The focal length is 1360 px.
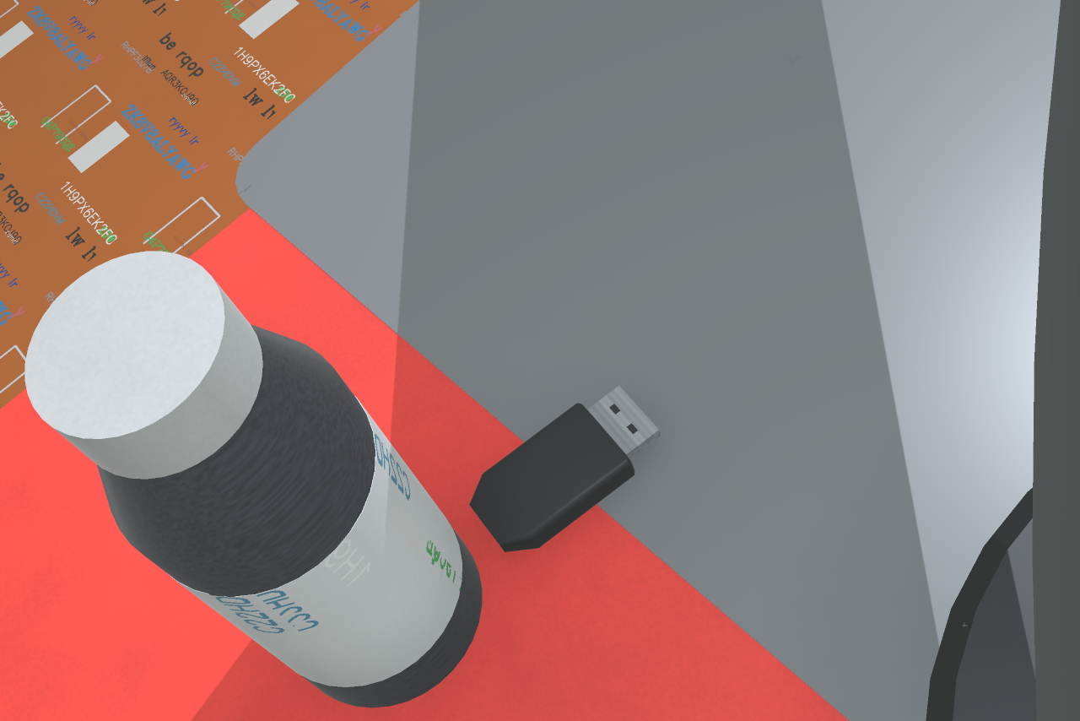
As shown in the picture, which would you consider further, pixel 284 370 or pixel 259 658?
pixel 259 658

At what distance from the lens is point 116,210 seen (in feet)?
4.891

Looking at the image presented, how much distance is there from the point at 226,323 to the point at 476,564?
11.1 cm

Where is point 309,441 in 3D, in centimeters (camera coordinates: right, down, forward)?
(-3.5, 1.2, 20.4)

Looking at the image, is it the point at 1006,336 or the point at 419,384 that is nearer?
the point at 1006,336

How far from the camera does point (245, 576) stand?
0.209 m

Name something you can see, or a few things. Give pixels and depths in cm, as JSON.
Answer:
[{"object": "bottle", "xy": [256, 479], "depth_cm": 19.8}]

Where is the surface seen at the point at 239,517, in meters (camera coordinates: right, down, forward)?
(-0.044, 0.023, 0.200)

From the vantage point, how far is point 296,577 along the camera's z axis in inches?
8.44

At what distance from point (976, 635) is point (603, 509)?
0.087 meters

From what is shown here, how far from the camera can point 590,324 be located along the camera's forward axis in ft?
0.996

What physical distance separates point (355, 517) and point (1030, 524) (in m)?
0.110

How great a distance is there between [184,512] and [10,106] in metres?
1.564

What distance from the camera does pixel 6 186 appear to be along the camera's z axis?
1.550m

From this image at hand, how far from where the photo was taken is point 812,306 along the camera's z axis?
0.293m

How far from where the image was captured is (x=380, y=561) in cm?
22.9

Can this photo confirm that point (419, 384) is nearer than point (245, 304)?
Yes

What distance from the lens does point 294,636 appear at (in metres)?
0.233
